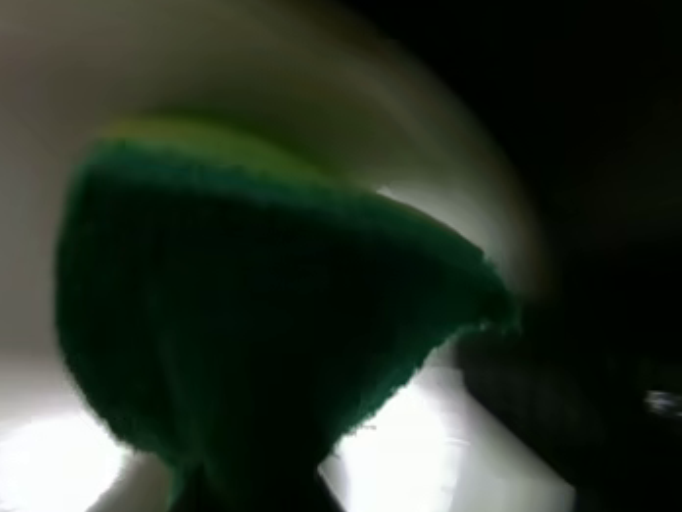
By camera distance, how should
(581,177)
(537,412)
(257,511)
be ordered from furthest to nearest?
1. (581,177)
2. (537,412)
3. (257,511)

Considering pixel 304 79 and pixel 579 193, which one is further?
pixel 579 193

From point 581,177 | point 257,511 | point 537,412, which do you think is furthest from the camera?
point 581,177

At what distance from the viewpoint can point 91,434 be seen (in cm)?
11.4

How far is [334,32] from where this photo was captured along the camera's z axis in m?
0.113

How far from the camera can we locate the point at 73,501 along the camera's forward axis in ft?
0.372

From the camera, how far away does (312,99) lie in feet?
0.373

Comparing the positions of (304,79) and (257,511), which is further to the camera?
(304,79)

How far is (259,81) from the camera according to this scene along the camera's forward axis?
11.0cm

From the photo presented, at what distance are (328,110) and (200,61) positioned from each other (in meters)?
0.024

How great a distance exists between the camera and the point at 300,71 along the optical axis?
0.112 metres

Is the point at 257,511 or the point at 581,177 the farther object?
the point at 581,177

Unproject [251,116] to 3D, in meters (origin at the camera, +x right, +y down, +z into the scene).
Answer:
(-0.016, -0.024, 0.110)

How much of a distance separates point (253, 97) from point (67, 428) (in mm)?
69

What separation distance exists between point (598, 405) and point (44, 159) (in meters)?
0.094

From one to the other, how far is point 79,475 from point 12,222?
0.050m

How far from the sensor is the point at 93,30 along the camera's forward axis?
0.095 meters

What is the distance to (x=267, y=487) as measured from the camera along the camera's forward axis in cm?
8.1

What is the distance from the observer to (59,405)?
0.109 m

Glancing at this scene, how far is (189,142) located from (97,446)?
0.196 ft

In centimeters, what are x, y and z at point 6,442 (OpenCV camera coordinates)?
(-5.9, 3.3, 10.5)

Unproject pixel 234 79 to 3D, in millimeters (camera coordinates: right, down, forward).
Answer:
(-18, -30, 108)
